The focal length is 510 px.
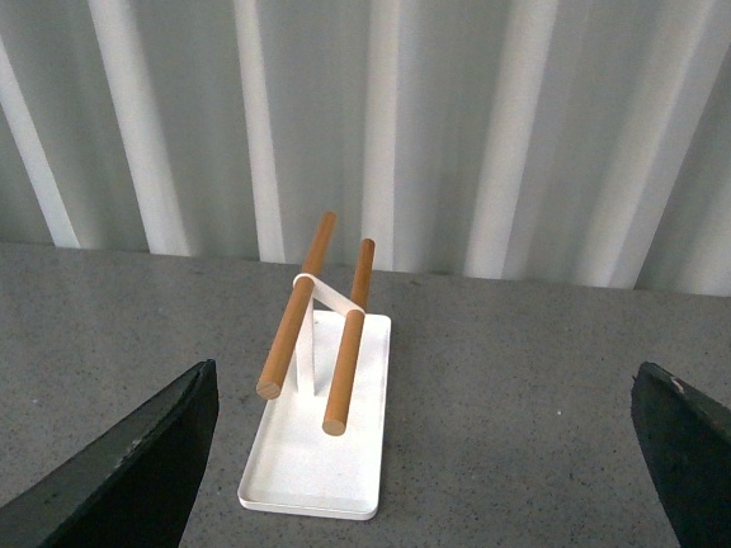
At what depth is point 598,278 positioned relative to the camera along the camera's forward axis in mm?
678

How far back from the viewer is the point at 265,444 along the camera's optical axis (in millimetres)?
428

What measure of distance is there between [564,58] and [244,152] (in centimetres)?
38.7

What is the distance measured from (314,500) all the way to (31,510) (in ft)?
1.167

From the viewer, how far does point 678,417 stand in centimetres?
8.4

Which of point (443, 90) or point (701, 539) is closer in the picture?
point (701, 539)

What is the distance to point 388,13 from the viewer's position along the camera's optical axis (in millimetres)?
512

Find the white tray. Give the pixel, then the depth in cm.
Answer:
[293, 477], 40.3 cm

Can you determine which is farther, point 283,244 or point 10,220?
point 10,220

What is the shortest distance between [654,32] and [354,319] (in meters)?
0.444

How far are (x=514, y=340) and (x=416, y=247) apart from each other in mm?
182

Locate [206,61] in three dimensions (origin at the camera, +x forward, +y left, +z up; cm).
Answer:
(59.1, 18.6, 24.8)

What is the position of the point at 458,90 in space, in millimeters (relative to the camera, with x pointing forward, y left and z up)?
(575, -106, 209)

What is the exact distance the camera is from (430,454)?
1.410 ft

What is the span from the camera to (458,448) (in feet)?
1.430

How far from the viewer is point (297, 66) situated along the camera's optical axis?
1.849 feet

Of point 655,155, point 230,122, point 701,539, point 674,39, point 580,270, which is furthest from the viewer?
point 580,270

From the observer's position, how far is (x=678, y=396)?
0.085 metres
